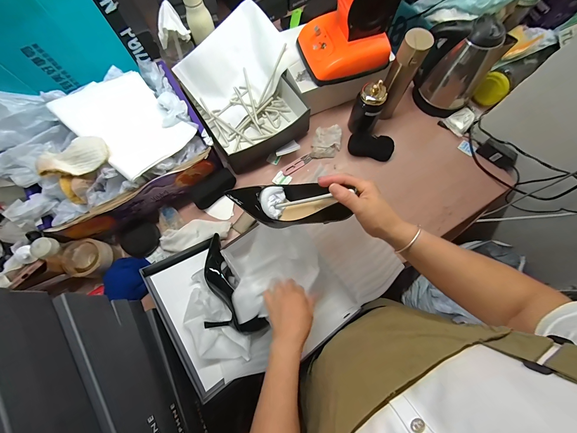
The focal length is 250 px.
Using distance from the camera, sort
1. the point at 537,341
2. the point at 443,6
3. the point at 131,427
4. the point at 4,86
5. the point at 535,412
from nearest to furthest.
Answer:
the point at 535,412, the point at 537,341, the point at 131,427, the point at 4,86, the point at 443,6

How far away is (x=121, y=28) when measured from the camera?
0.556 metres

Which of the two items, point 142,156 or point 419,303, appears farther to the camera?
point 419,303

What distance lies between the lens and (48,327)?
32.7 cm

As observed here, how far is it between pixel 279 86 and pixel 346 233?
20.41 inches

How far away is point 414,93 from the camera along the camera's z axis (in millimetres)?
780

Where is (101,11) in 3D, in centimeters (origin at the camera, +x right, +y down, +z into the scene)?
(-37.8, -41.4, 50.9)

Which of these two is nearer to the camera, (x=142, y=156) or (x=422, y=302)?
(x=142, y=156)

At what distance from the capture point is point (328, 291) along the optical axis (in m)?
0.623

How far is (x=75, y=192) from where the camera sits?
21.07 inches

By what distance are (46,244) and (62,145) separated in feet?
0.800

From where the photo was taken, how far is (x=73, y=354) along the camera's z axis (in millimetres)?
338

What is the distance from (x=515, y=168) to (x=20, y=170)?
47.78 inches

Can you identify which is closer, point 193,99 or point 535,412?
point 535,412

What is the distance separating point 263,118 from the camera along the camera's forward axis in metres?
0.762

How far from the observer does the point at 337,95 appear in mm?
777

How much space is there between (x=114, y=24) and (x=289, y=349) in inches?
29.40

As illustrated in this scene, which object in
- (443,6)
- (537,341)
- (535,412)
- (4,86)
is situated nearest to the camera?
(535,412)

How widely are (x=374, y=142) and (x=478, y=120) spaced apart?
315 mm

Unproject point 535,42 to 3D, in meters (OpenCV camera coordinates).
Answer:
(0.674, -0.476, 0.689)

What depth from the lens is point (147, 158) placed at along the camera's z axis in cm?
55.8

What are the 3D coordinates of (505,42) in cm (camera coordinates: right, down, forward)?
(52.8, -42.2, 61.3)

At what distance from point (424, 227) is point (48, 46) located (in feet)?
3.147
